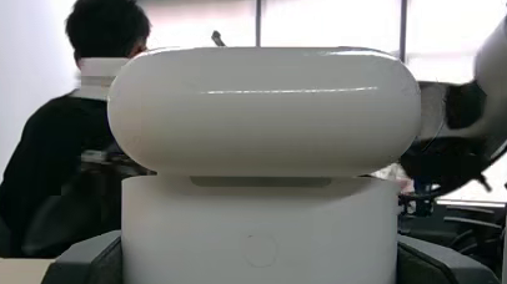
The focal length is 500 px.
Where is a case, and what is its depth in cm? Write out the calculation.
Location: (260, 196)
Opposite edges: (121, 197), (396, 197)
Size in pixels = 396 − 121 = 275 px
Actual size ≈ 5.0 cm
Distance = focal length × actual size / size in pixels = 500 × 5.0 / 275 = 9.1 cm
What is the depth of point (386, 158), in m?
0.08
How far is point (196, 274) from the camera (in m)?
0.09
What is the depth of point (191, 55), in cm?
7.9
